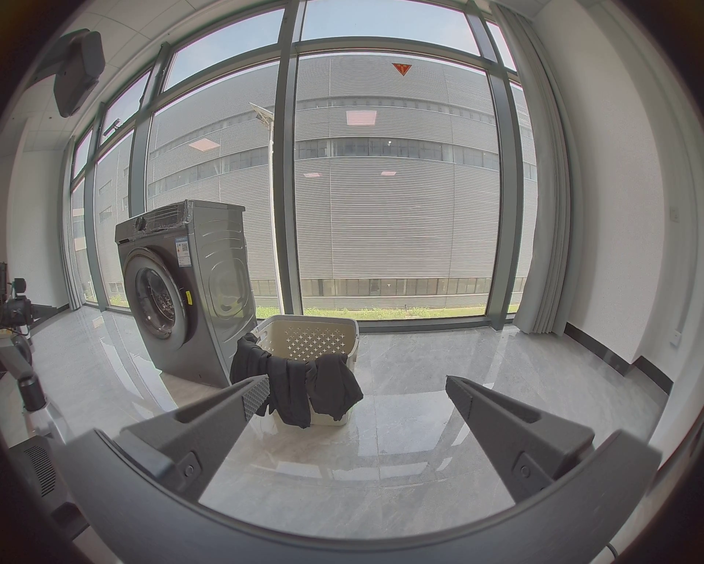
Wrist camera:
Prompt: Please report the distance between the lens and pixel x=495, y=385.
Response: 71.8 cm

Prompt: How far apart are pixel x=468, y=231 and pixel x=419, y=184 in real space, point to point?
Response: 46.1 cm

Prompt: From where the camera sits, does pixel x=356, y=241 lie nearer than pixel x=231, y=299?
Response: No

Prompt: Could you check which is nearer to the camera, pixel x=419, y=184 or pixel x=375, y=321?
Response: Pixel x=419, y=184

